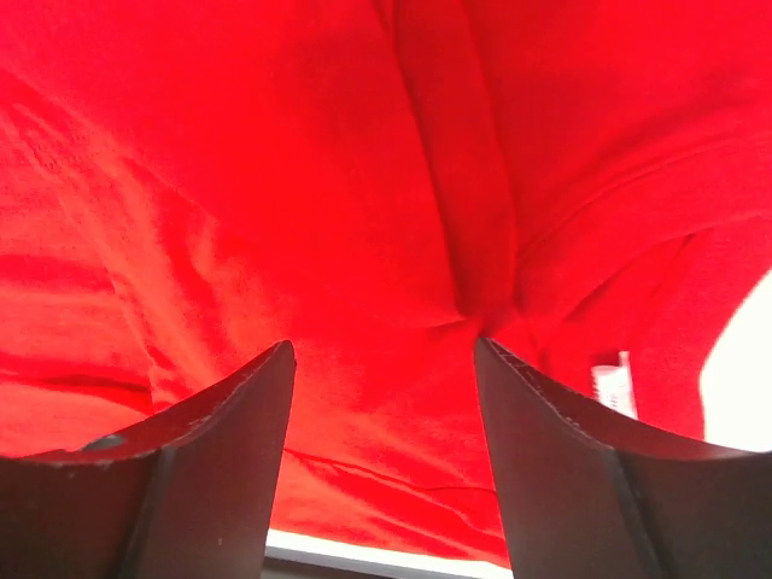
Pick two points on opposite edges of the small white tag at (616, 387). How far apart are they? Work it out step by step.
Actual size ≈ 1.2 cm
Endpoints: (596, 390), (632, 385)
Size in pixels = √((632 - 596)² + (390 - 385)²) = 36 px
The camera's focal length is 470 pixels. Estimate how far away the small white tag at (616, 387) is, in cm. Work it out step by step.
Depth = focal length × actual size / size in pixels = 470 × 1.2 / 36 = 15.7 cm
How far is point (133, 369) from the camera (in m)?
0.23
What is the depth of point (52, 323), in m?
0.22
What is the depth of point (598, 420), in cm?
8.3
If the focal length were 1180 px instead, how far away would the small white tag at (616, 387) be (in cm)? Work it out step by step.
Depth = focal length × actual size / size in pixels = 1180 × 1.2 / 36 = 39.3 cm
